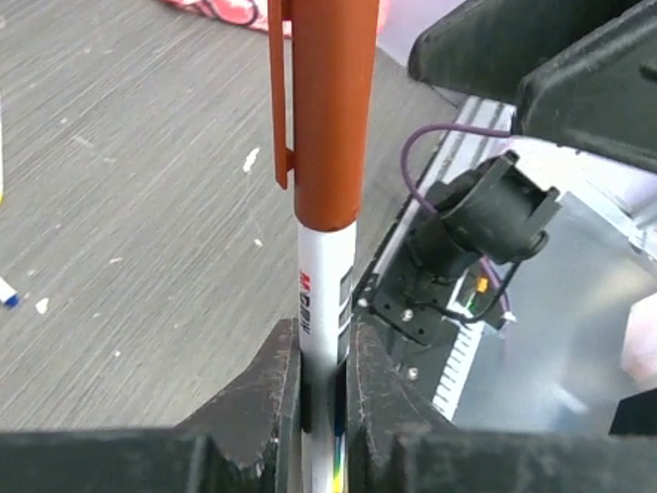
<question>For this image, determine the depth of the spot at (213, 58).</question>
<answer>Approx. 608 mm.</answer>
<question>For this image, determine the depth of the spot at (185, 5).</question>
<answer>Approx. 606 mm.</answer>
<question>For this image, determine the depth of the spot at (619, 282).</question>
<answer>Approx. 727 mm.</answer>
<question>For this image, determine the depth of the spot at (400, 273).</question>
<answer>Approx. 564 mm.</answer>
<question>For this image, determine the depth of the spot at (39, 97).</question>
<answer>Approx. 497 mm.</answer>
<question>For this image, determine the depth of the spot at (369, 241).</question>
<answer>Approx. 582 mm.</answer>
